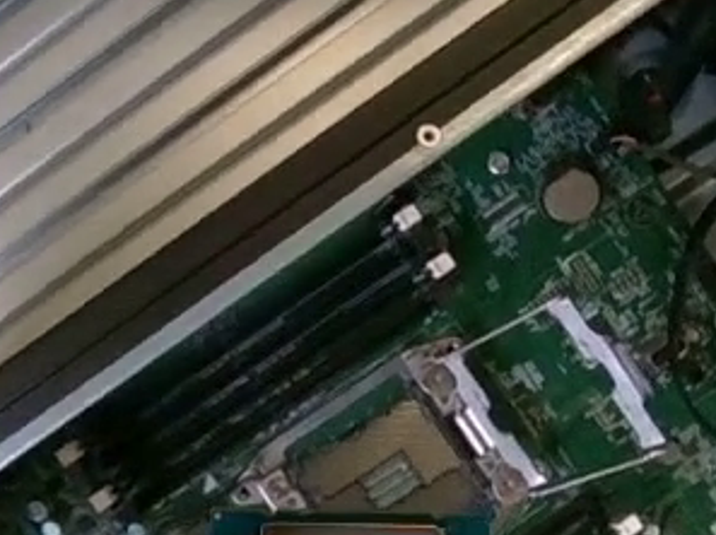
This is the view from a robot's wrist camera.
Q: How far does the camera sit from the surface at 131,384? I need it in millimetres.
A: About 345 millimetres.
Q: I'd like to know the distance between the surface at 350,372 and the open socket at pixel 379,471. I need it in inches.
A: My estimate is 1.5 inches.
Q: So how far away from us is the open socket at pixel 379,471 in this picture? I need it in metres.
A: It's roughly 0.347 metres from the lens.
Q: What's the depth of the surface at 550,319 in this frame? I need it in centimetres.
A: Maybe 35.4 centimetres.
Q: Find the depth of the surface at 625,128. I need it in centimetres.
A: Depth: 34.5 centimetres.
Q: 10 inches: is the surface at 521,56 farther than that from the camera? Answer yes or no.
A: No.
